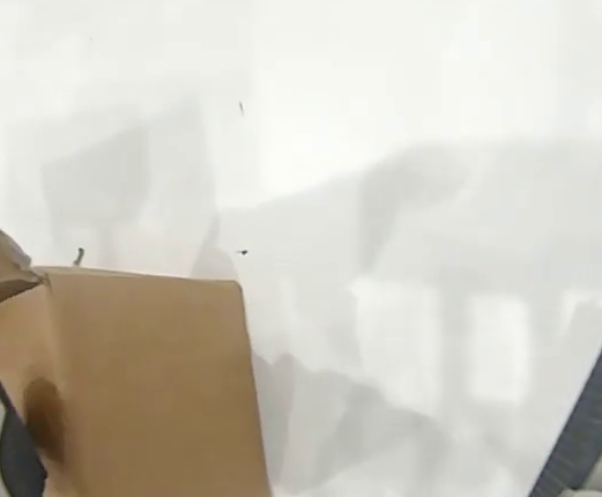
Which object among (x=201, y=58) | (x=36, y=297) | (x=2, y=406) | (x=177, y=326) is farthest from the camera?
(x=201, y=58)

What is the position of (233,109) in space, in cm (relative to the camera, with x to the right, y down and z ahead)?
(-2.1, -4.6, 19.3)

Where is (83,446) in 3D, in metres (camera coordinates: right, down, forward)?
(-0.047, 0.043, 0.116)

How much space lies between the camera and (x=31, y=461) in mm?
96

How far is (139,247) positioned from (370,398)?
100 millimetres

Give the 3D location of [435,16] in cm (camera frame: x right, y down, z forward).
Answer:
(3.8, -6.4, 16.8)

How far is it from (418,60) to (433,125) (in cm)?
1.9

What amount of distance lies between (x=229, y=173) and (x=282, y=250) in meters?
0.033

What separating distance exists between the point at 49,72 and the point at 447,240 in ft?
0.566

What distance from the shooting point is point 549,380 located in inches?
5.81

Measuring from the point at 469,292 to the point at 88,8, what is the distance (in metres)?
0.177

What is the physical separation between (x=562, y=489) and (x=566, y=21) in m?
0.121

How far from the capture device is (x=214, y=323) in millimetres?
169

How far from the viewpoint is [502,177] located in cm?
15.7

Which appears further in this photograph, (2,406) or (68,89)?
(68,89)

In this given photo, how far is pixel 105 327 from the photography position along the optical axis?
12.9cm

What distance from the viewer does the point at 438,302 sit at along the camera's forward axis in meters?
0.161

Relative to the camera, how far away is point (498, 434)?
151mm

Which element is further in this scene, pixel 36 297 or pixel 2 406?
pixel 36 297

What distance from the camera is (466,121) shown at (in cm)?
16.2

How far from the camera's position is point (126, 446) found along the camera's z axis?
0.127 m

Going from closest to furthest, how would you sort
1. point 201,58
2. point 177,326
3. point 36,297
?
point 36,297 → point 177,326 → point 201,58
